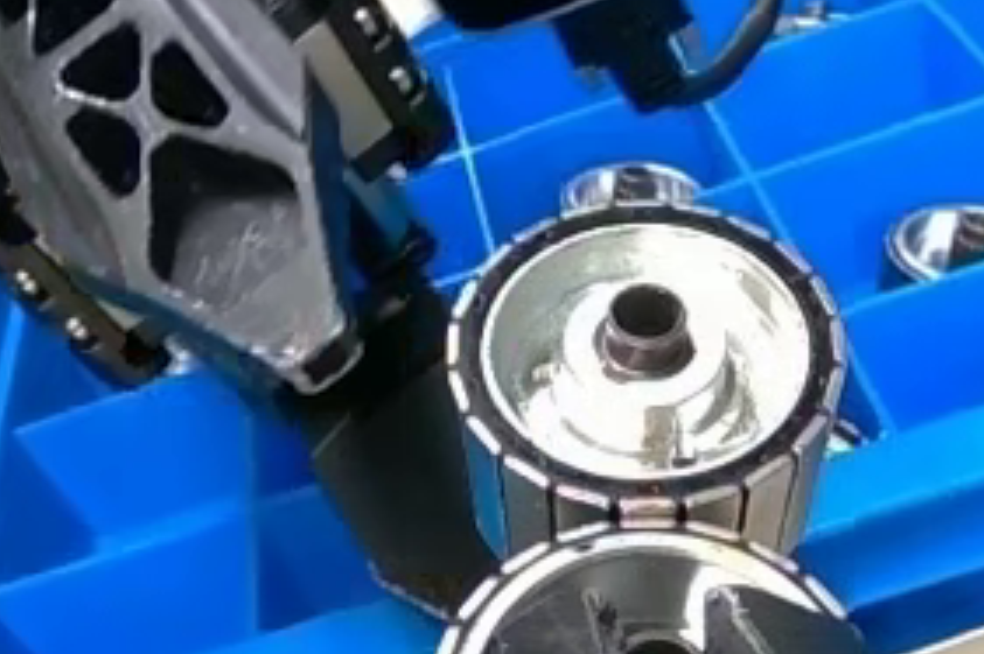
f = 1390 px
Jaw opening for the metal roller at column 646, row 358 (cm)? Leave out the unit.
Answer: 3.0
